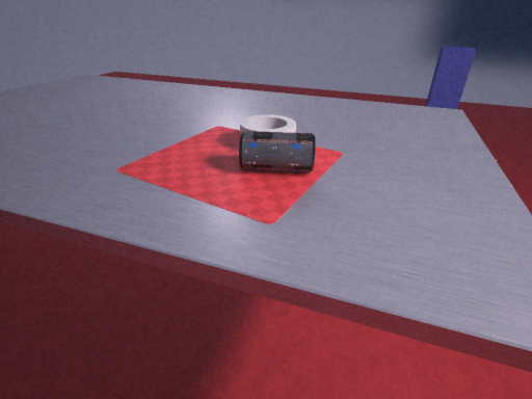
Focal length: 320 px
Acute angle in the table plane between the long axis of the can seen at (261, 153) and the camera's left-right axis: 4 degrees
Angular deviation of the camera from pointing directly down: 59 degrees
